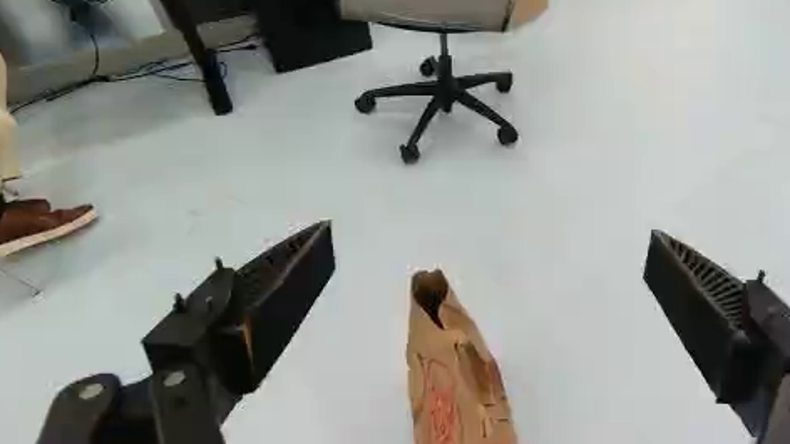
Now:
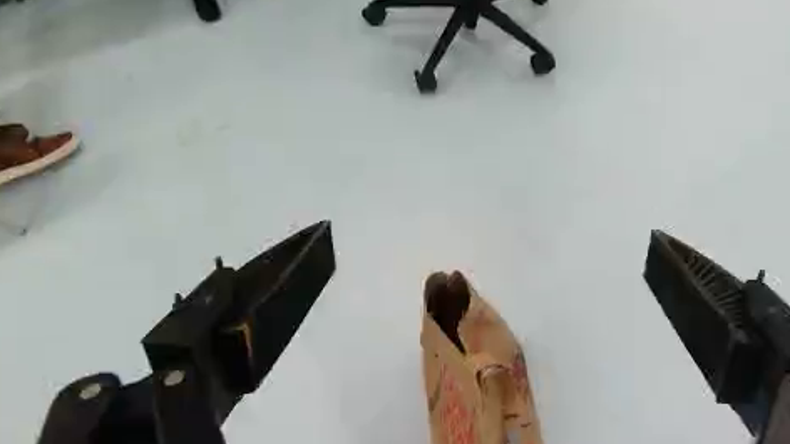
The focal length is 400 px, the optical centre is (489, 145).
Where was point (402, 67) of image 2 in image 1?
[388, 144]
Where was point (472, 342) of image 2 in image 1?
[450, 321]
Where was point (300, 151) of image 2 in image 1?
[298, 214]
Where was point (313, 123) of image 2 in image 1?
[311, 191]
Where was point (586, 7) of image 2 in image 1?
[541, 94]
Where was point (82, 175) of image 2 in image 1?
[96, 242]
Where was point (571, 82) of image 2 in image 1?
[533, 152]
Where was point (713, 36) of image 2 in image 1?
[646, 112]
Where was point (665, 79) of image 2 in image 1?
[609, 145]
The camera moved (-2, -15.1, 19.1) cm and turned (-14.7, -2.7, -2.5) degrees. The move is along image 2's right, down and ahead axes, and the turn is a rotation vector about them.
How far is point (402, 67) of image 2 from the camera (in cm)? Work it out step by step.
Match in image 1: (388, 144)
Lens distortion: small
Without the rotation = (388, 144) rotated by (14.7, 2.7, 2.5) degrees = (407, 35)
Disparity in y = 35 - 67 = -32 px
Pixels from centre = 35 - 145 = -110 px
Depth = (focal length * move down - pixels from centre * move ahead) / disparity = (400 * (-15.1) - (-110) * 19.1) / (-32) = (-6040 - (-2101)) / (-32) = -3939 / (-32) = 123.1 cm
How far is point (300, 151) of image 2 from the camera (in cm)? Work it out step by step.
Match in image 1: (298, 214)
Lens distortion: small
Without the rotation = (298, 214) rotated by (14.7, 2.7, 2.5) degrees = (322, 103)
Disparity in y = 103 - 151 = -48 px
Pixels from centre = 103 - 145 = -42 px
Depth = (focal length * move down - pixels from centre * move ahead) / disparity = (400 * (-15.1) - (-42) * 19.1) / (-48) = (-6040 - (-802.2)) / (-48) = -5237.8 / (-48) = 109.1 cm
